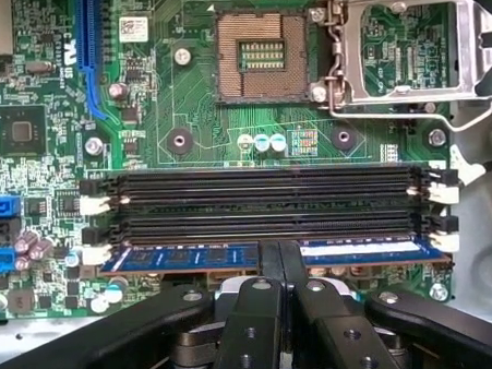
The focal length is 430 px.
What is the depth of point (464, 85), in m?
0.175
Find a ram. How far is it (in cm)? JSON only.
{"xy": [182, 256], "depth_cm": 17.6}
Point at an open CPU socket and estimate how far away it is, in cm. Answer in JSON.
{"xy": [259, 58], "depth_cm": 19.6}
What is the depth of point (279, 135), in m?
0.197
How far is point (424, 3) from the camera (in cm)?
18.1
